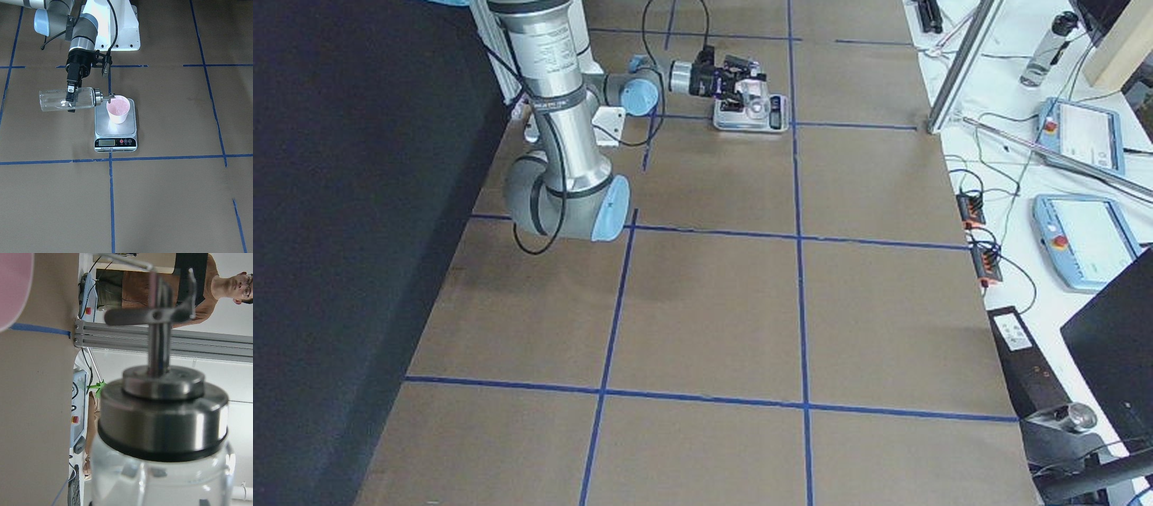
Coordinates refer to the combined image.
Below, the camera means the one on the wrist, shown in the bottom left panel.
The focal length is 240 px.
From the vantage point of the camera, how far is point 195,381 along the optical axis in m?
0.191

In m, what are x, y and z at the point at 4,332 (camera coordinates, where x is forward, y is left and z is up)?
(0.315, 0.156, 0.060)

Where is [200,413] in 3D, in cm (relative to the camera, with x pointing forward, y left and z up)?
(17.9, -5.5, -2.5)

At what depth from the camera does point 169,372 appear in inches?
7.84

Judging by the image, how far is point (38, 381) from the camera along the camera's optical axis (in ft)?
1.428

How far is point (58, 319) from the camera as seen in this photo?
502mm

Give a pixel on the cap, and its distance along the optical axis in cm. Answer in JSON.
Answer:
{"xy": [163, 411], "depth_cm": 17.2}

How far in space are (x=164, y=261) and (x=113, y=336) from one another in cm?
76.5

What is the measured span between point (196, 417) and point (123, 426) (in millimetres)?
54

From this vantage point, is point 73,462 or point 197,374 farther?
point 73,462

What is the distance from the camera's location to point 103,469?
20.5 cm

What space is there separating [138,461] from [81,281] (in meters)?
0.960

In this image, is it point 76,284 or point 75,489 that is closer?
point 76,284

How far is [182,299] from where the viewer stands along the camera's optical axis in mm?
1194

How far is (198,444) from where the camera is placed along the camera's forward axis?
17.9 centimetres

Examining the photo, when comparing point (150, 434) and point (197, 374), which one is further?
point (197, 374)

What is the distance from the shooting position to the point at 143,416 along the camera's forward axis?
173mm

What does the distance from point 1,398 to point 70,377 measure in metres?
0.306
